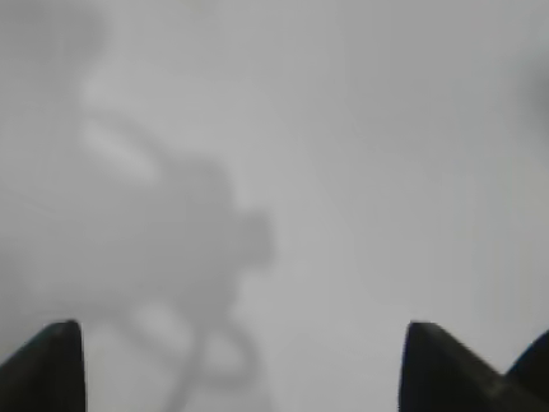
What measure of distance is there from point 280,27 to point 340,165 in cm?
5.8

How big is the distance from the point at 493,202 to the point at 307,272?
0.075 m

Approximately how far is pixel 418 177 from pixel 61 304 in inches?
5.64

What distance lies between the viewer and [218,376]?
9.23 inches

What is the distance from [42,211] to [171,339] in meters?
0.069

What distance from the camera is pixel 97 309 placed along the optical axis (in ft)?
0.765

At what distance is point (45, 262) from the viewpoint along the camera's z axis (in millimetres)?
233

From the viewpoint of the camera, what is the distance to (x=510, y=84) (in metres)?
0.247

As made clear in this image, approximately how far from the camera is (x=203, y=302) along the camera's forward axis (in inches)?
9.28

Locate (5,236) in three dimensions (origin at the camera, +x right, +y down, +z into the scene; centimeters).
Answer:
(-10.2, 1.2, 23.2)

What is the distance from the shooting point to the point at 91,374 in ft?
0.759

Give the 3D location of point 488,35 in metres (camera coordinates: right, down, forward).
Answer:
(0.081, -0.065, 0.247)

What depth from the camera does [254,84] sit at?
241 millimetres

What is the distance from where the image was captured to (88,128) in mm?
236

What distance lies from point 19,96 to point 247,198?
0.096m

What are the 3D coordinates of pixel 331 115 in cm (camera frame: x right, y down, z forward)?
(2.2, -3.5, 24.2)

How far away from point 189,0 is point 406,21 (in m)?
0.084

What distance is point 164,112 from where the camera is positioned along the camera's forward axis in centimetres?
23.8
